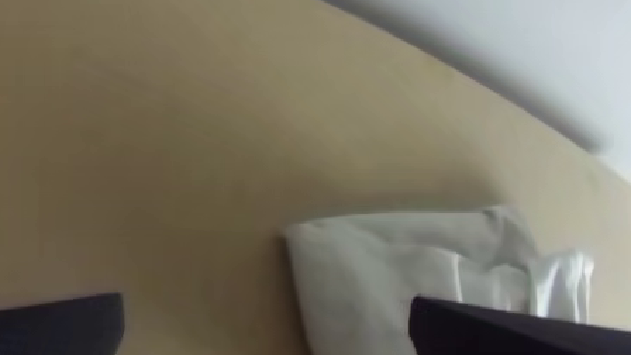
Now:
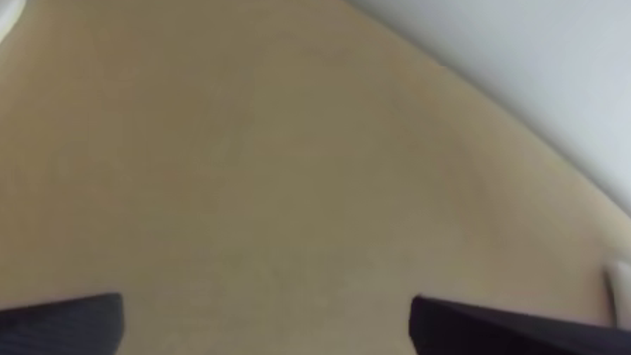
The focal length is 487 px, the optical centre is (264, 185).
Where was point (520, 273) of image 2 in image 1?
[347, 217]
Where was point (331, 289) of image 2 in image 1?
[21, 273]
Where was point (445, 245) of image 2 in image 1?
[208, 193]
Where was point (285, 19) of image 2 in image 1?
out of view
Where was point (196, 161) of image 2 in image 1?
out of view
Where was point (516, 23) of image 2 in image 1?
out of view
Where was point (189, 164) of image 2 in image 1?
out of view
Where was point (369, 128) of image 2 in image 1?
[92, 56]
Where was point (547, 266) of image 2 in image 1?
[397, 201]
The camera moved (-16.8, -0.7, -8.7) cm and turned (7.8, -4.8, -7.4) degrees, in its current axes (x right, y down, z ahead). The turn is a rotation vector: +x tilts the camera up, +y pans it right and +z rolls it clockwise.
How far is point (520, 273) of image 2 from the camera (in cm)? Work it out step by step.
Match in image 1: (347, 217)
Lens distortion: too large to triangulate
Estimated depth ≈ 42.4 cm
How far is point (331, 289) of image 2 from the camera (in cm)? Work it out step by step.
Match in image 1: (21, 273)
Lens distortion: too large to triangulate
Estimated depth ≈ 33.2 cm
